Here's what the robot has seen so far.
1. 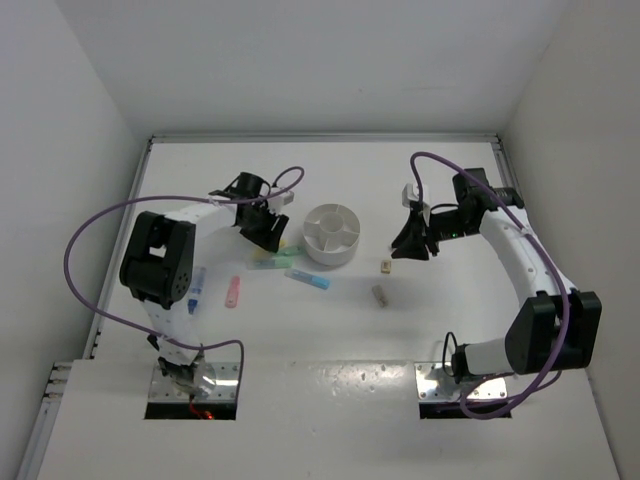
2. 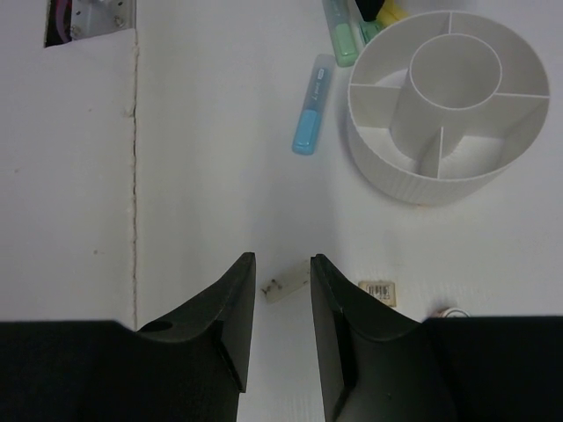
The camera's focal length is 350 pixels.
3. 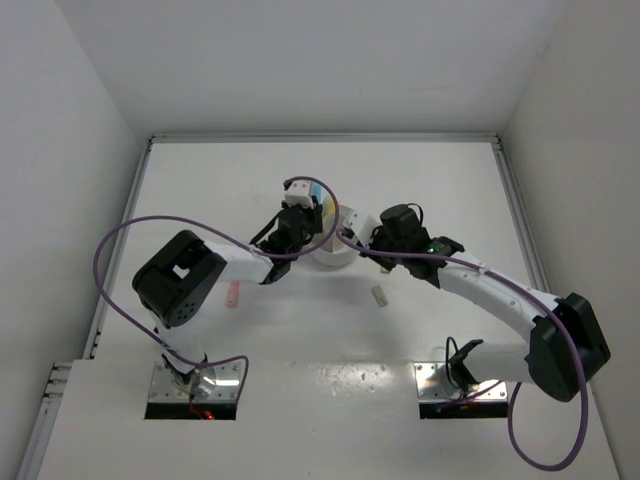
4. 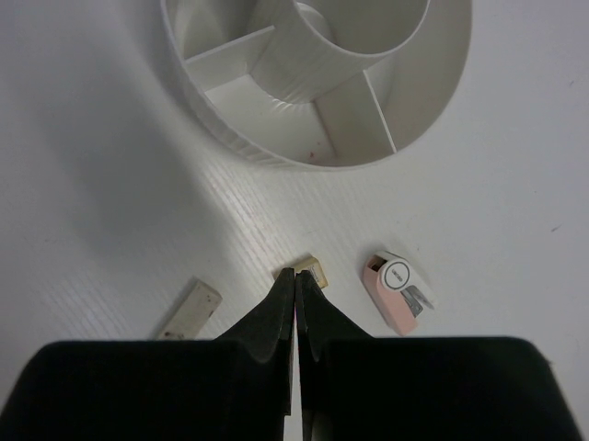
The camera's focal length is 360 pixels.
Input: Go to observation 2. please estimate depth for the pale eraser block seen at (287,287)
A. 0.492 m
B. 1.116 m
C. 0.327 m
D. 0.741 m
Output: C. 0.327 m
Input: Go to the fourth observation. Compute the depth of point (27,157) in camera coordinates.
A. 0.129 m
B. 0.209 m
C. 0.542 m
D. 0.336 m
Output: B. 0.209 m
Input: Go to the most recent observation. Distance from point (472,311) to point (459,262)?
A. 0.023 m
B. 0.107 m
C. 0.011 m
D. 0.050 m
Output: D. 0.050 m
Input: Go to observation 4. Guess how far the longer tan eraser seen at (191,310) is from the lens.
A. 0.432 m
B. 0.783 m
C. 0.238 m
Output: C. 0.238 m
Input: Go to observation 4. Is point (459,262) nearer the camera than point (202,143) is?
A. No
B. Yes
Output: A. No
